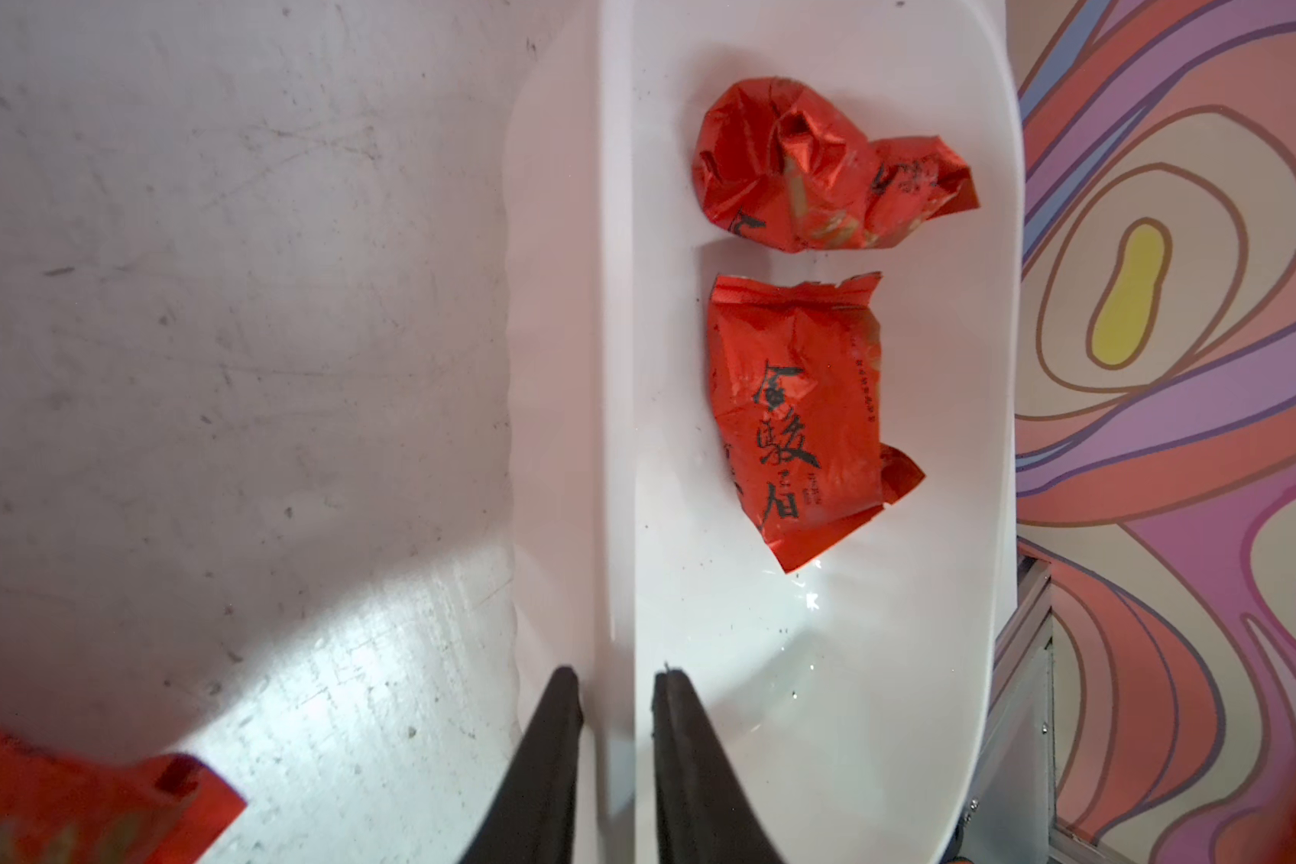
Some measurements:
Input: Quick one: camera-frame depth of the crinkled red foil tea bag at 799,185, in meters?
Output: 0.142
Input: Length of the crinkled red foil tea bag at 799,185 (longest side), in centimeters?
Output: 7.3
